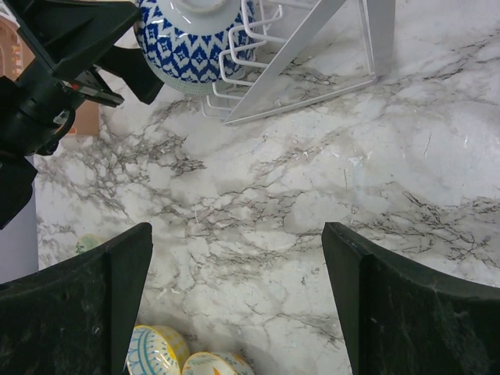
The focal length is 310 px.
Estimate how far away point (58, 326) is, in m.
0.075
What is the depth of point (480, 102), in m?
0.261
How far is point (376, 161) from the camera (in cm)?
31.0
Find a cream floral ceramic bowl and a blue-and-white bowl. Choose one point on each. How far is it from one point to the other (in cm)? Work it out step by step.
Cream floral ceramic bowl: pixel (201, 363), depth ~ 42.0 cm
Blue-and-white bowl: pixel (183, 34), depth ~ 24.8 cm
Offset in the image plane ~ 36.6 cm
Depth offset = 42.0 - 24.8 = 17.2 cm
Total distance = sqrt(offset in the image plane**2 + depth offset**2) = sqrt(36.6**2 + 17.2**2) = 40.4 cm
